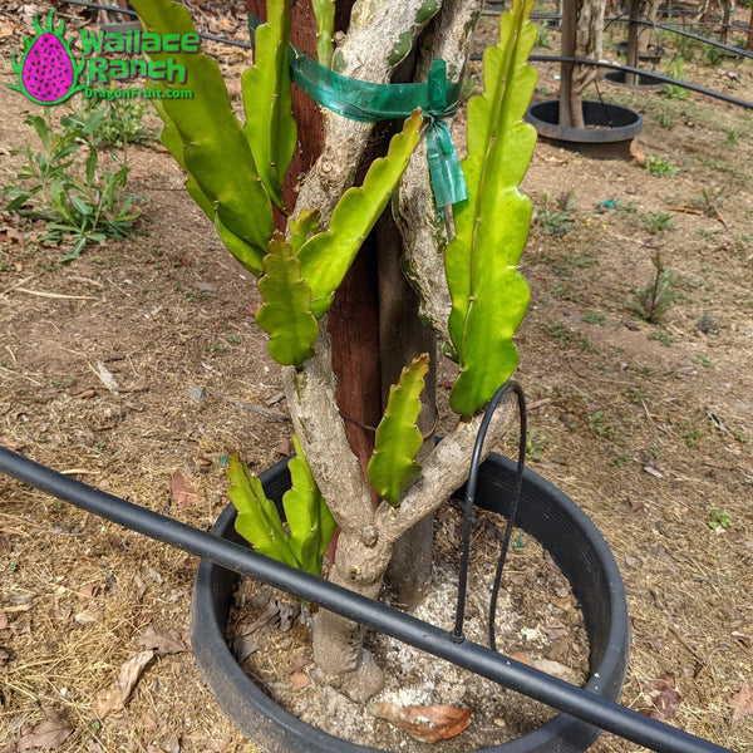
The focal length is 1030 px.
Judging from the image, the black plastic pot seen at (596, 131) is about 0.44 m long.
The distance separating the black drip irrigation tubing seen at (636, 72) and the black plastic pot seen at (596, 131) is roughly 1.19 m.
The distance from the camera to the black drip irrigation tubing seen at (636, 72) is 2.73 m.
